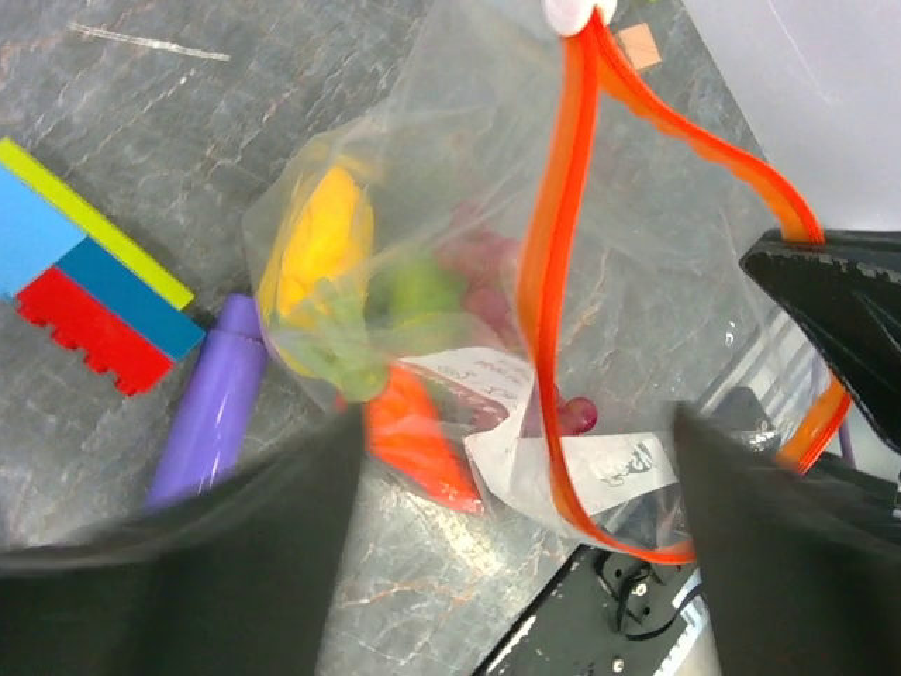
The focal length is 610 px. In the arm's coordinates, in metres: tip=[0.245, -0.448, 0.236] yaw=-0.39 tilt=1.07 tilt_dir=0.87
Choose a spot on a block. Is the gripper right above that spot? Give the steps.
Block: at (9, 154)
Going straight down, the gripper lands at: (330, 410)
Error right in the image ≈ -0.143 m
Error up in the image ≈ 0.109 m
Image right, in the arm's axes = (cos(yaw), sin(yaw)) = (cos(-0.39), sin(-0.39)) = (0.925, -0.380)
Image up, in the arm's axes = (-sin(yaw), cos(yaw)) = (0.380, 0.925)
Move = error right × image right + error up × image up = -0.143 × (0.925, -0.380) + 0.109 × (0.380, 0.925) = (-0.091, 0.155) m
New position = tip + move = (0.245, -0.448) + (-0.091, 0.155) = (0.154, -0.293) m
Length of the move = √((-0.091)² + 0.155²) = 0.180 m
Lined up (within 0.02 m)? 0.180 ≥ 0.02, so no
